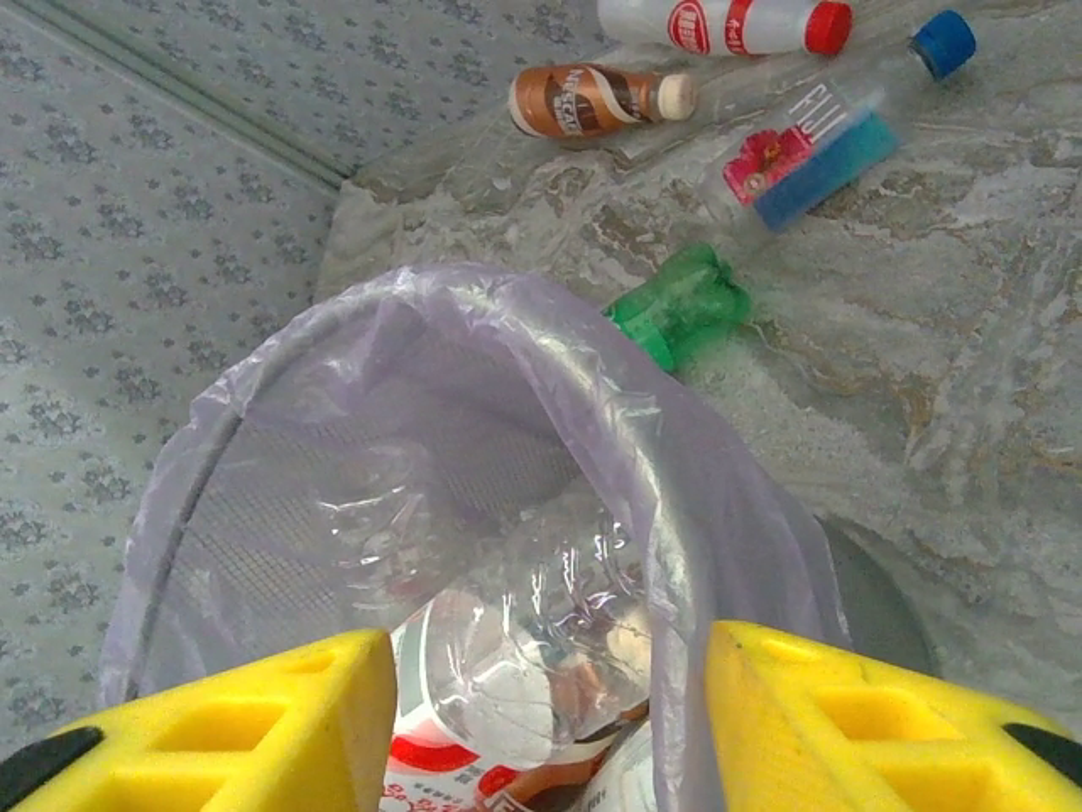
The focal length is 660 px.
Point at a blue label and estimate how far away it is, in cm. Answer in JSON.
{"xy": [866, 142], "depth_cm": 39.5}
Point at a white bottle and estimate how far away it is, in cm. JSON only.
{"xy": [700, 26], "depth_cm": 47.9}
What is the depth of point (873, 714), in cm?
7.1
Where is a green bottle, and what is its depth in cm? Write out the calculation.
Position in the image: (688, 305)
Edge pixels: (656, 276), (706, 340)
Size in the image = sqrt((706 - 656)^2 + (340 - 276)^2) = 81 px
True size ≈ 5.4 cm
Depth = focal length * true size / size in the image = 660 * 5.4 / 81 = 44.0 cm
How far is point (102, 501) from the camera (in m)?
0.720
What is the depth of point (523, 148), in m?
0.655
